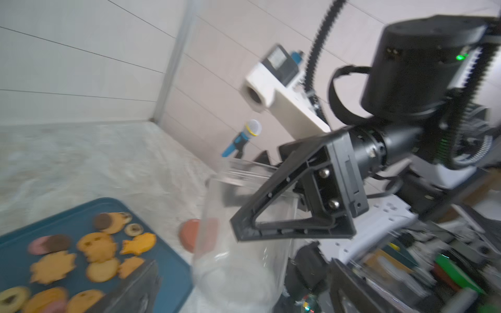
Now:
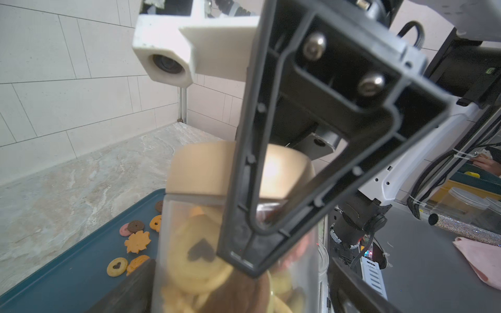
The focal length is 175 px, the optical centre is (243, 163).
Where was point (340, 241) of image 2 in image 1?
[288, 295]
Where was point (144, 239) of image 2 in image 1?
[64, 265]
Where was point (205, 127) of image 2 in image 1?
[178, 136]
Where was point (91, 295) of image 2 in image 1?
out of view
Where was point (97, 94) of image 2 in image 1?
[58, 62]
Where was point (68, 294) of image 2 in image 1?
out of view
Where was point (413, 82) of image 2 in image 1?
moved
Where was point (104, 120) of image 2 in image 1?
[57, 94]
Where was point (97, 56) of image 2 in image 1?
[75, 22]
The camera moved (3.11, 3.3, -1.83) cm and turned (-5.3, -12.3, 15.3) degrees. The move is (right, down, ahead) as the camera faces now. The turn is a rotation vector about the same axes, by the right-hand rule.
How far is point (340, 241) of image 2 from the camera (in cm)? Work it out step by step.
In image 1: (288, 295)
Lens distortion: small, but non-square pixels can throw off triangulation
Estimated depth ≈ 42.7 cm
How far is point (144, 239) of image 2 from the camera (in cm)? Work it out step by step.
In image 1: (64, 265)
Lens distortion: small, but non-square pixels can throw off triangulation
Estimated depth ≈ 34.0 cm
